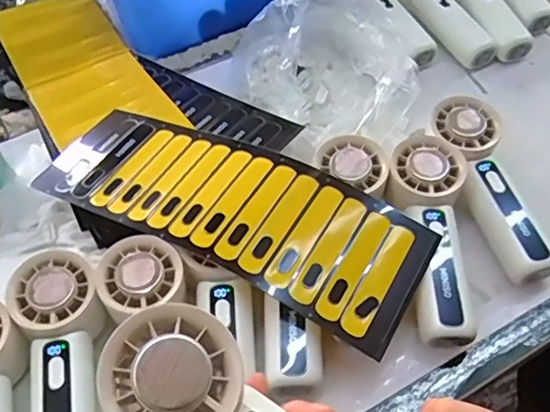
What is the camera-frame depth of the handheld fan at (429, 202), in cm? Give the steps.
Edge pixels: (420, 130), (433, 344)
Actual size across the view ~ 15.5 cm
Apparent size = sqrt((433 - 420)**2 + (344 - 130)**2) = 214 px
Focal length ~ 570 px
Distance = focal length * actual size / apparent size = 570 * 15.5 / 214 = 41.3 cm
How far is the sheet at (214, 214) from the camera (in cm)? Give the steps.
Edge pixels: (82, 134), (410, 300)
Actual size across the view ~ 27.5 cm
Apparent size = sqrt((410 - 82)**2 + (300 - 134)**2) = 368 px
Distance = focal length * actual size / apparent size = 570 * 27.5 / 368 = 42.6 cm
